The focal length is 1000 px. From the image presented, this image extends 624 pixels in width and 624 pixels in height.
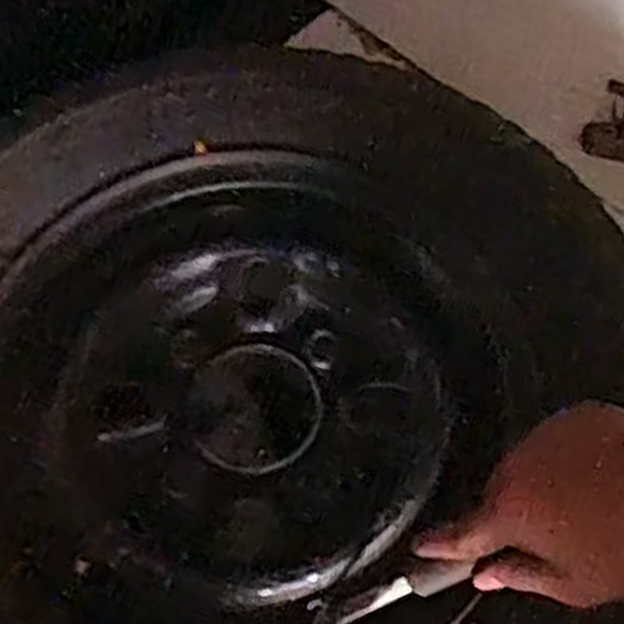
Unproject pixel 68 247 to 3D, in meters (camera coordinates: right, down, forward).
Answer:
(-0.148, -0.040, 0.624)

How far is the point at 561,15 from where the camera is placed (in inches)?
32.62

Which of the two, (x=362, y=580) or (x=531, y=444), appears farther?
(x=362, y=580)

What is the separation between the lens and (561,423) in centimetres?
45.8

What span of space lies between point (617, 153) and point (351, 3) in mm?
259

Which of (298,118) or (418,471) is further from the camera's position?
(298,118)

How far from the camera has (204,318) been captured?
615 mm

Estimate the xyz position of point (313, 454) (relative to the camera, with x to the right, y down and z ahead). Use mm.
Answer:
(1, 83, 590)

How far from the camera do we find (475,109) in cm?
68.6

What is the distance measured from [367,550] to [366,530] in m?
0.017

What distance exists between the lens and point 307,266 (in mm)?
618

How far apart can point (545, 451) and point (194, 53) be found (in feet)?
1.168

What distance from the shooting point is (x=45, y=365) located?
0.606 meters

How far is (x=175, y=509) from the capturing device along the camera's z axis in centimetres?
56.6

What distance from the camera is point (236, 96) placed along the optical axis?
65.6 centimetres

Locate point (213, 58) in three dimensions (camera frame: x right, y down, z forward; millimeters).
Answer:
(-64, -166, 655)

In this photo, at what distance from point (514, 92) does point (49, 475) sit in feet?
1.528

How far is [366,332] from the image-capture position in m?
0.612

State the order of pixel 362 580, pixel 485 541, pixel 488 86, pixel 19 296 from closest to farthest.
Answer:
pixel 485 541 → pixel 362 580 → pixel 19 296 → pixel 488 86

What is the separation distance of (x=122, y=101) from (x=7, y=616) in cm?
31.0

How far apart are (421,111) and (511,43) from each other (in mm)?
189

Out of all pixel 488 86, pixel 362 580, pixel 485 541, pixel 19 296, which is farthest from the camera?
pixel 488 86
